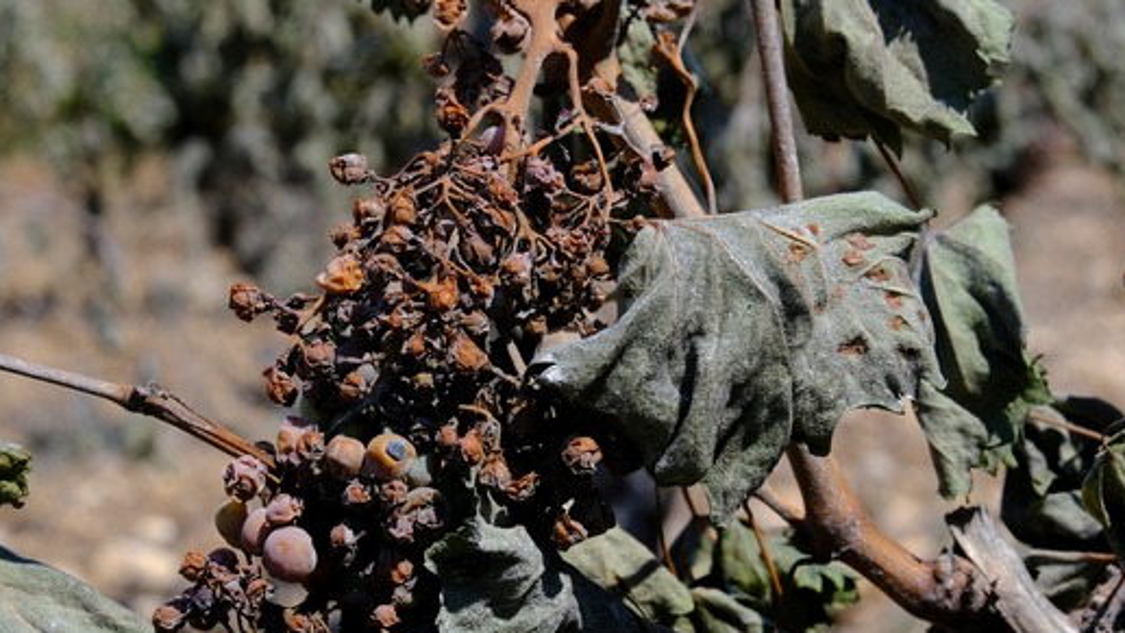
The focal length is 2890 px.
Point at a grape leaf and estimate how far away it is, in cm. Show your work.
Position in the image: (753, 338)
Edges: (588, 407), (928, 216)
Span in pixels = sqrt((928 - 588)^2 + (407 - 216)^2) = 390 px
True span: about 8.8 cm
Distance from the camera = focal length * true span / span in pixels = 2890 * 8.8 / 390 = 65.2 cm
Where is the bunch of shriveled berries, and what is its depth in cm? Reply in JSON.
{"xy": [403, 427], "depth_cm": 65.2}
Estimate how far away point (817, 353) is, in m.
0.66
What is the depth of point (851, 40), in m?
0.73
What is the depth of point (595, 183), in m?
0.67
